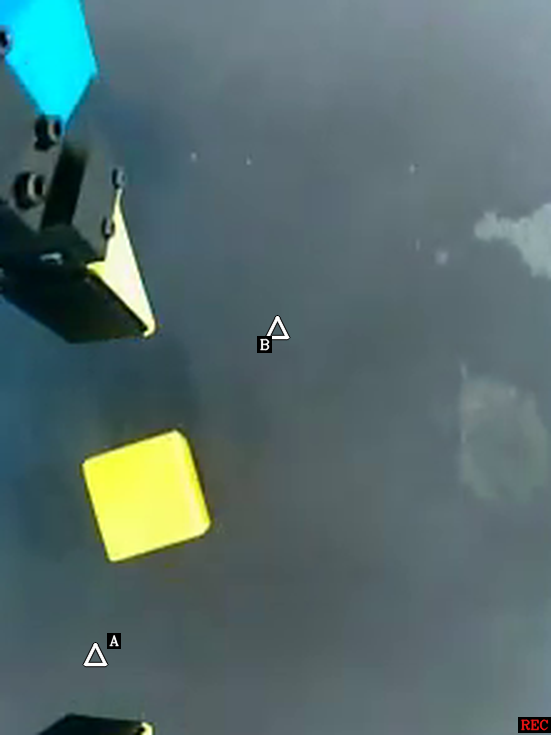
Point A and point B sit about 13.3cm from each other.
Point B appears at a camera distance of 18.7cm.
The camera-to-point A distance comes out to 15.8cm.
